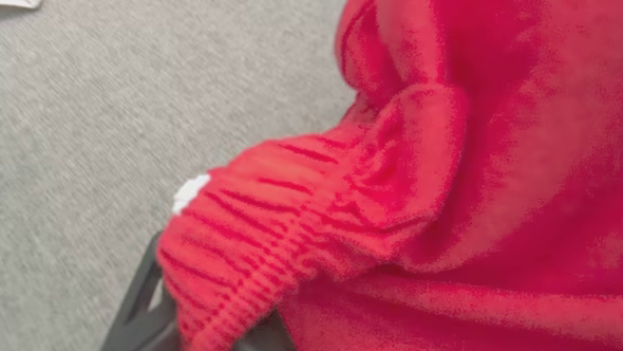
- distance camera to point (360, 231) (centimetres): 8.4
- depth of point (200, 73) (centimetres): 19.9
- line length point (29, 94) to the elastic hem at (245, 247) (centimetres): 16.7
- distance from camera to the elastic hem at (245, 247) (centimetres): 8.2
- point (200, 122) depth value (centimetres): 17.9
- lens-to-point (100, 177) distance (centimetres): 16.5
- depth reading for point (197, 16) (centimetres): 22.9
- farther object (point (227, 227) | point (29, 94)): point (29, 94)
